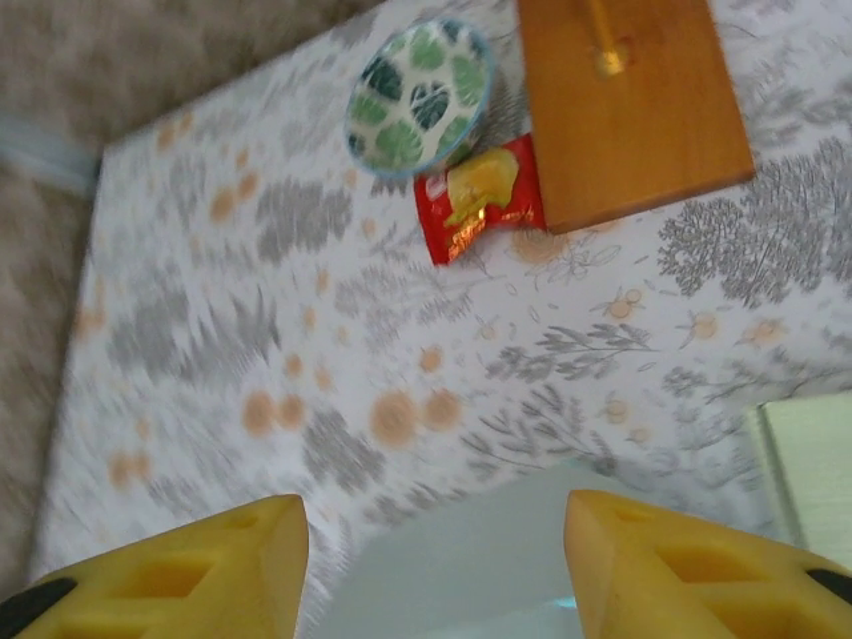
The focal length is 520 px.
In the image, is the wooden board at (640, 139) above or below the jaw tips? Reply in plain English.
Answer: In the image, the wooden board at (640, 139) is above the jaw tips.
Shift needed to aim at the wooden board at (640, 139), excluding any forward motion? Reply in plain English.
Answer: Along its own axes, the gripper should go toward the wooden board at (640, 139) by 131 mm to the right and 38 mm up.
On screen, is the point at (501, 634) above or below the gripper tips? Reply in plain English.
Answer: In the photo, the point at (501, 634) is below the gripper tips.
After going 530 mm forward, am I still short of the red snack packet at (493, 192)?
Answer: nope
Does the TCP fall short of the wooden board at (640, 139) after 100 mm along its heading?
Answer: yep
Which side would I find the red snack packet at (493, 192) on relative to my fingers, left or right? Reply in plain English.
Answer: To center on the red snack packet at (493, 192), the arm must translate right.
